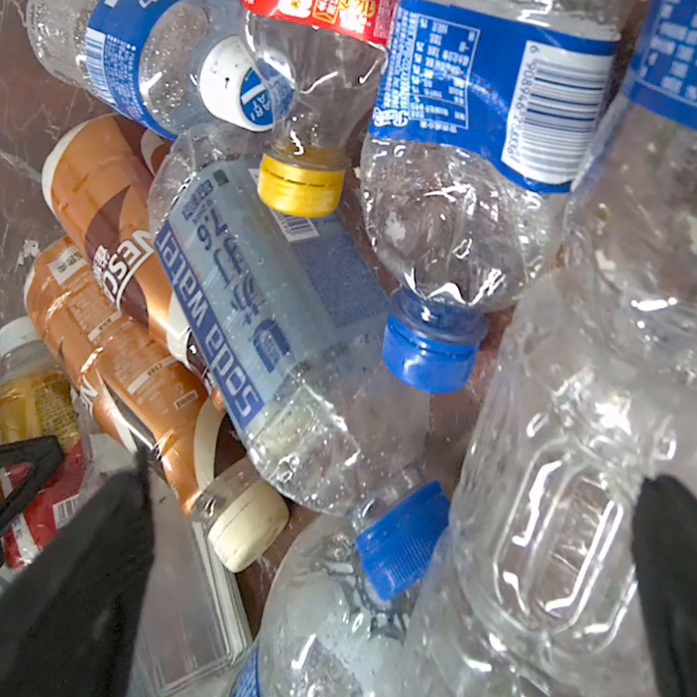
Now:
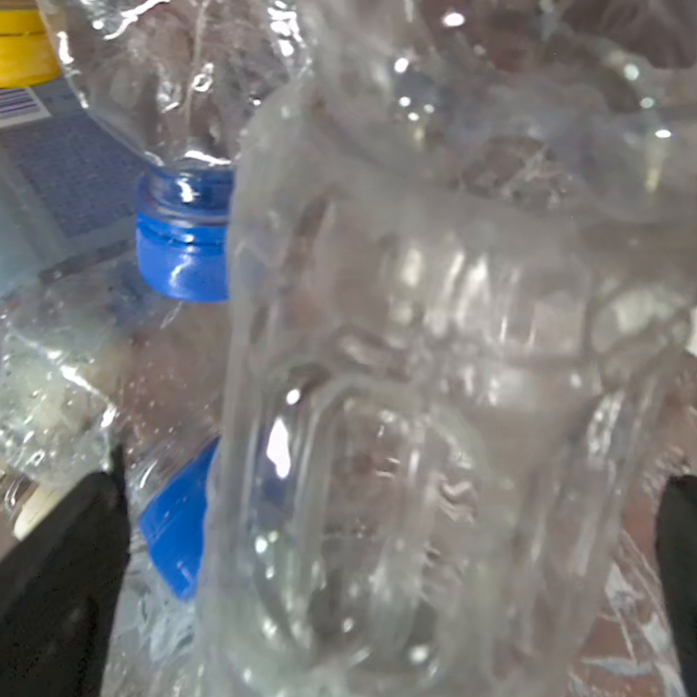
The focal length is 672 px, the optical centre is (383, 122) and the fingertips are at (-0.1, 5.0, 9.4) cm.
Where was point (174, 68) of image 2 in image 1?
[438, 236]
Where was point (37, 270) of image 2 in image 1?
[321, 347]
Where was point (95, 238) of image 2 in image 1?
[351, 330]
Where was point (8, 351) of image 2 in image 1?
[294, 398]
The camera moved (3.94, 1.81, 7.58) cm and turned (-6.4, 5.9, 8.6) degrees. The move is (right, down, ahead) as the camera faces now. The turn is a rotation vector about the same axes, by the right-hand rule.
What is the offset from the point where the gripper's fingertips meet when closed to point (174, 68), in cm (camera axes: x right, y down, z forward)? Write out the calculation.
Match in image 1: (438, 236)
Lens distortion: small
Corrected for the turn = (438, 236) rotated by (6.4, -5.9, -8.6) degrees = (379, 156)
Parallax in x = 379 - 174 = 205 px
Pixels from centre = 379 - 383 = -4 px
Depth = (focal length × move right - pixels from centre × move ahead) / parallax = (672 × 3.94 - (-4) × 7.58) / 205 = (2647.68 - (-30.32)) / 205 = 2678 / 205 = 13.1 cm
Right of the camera = (x - centre x) × depth / focal length = (174 - 383) × 13.1 / 672 = -4.1 cm
Down from the camera = (y - centre y) × depth / focal length = (68 - 122) × 13.1 / 672 = -1.1 cm
From the fingertips = (right, down, depth) - fingertips = (-4.1, -1.1, 13.1) - (-0.1, 5.0, 9.4) = (-4.0, -6.1, 3.7) cm
Would the fingertips close on that exact spot? no
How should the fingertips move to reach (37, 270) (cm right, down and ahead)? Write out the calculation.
Match in image 1: (321, 347)
Lens distortion: small
Corrected for the turn = (321, 347) rotated by (6.4, -5.9, -8.6) degrees = (282, 280)
Parallax in x = 282 - 37 = 245 px
Pixels from centre = 282 - 383 = -101 px
Depth = (focal length × move right - pixels from centre × move ahead) / parallax = (672 × 3.94 - (-101) × 7.58) / 245 = (2647.68 - (-765.58)) / 245 = 3413.26 / 245 = 13.9 cm
Right of the camera ≈ -7.1 cm
Down from the camera ≈ 2.9 cm
From the fingertips = (right, down, depth) - fingertips = (-7.1, 2.9, 13.9) - (-0.1, 5.0, 9.4) = (-7.0, -2.1, 4.5) cm
Would the fingertips close on that exact spot? no
